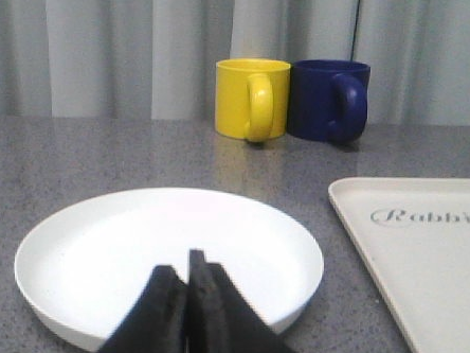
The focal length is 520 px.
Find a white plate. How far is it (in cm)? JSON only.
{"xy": [164, 251], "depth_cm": 35.6}
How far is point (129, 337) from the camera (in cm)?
8.6
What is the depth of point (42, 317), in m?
0.261
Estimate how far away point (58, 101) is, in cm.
69.1
